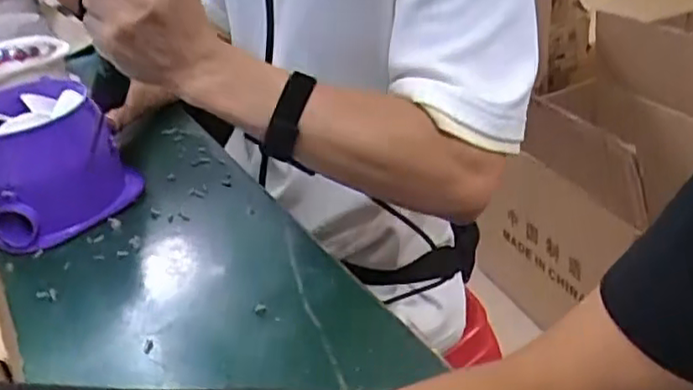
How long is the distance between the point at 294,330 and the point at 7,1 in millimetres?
826

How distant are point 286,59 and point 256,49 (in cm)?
3.8

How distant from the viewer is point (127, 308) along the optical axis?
0.471 meters

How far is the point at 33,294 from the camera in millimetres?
498

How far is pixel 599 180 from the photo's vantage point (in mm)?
1159

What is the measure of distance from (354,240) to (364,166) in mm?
186

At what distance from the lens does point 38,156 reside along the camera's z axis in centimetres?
53.6

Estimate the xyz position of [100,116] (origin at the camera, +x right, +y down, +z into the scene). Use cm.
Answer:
(-19.9, -6.4, 54.0)

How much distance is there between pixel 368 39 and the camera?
2.161ft

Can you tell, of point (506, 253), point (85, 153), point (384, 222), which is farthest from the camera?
point (506, 253)

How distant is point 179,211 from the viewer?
586 mm

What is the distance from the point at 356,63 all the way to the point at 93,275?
366mm

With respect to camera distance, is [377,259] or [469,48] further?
[377,259]

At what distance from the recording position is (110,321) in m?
0.461

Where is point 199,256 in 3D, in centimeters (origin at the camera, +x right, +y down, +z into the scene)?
(-11.5, 4.8, 52.2)

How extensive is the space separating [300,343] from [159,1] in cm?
24.1

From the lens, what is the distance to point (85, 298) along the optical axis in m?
0.488

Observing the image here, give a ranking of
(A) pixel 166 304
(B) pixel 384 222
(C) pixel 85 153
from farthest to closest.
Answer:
(B) pixel 384 222, (C) pixel 85 153, (A) pixel 166 304

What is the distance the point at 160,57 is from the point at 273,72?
80mm

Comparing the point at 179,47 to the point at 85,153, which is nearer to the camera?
the point at 179,47

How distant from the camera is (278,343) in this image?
1.412ft

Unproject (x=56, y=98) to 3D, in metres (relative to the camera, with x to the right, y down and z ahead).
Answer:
(-0.264, -0.088, 0.607)

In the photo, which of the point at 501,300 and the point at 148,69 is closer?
the point at 148,69
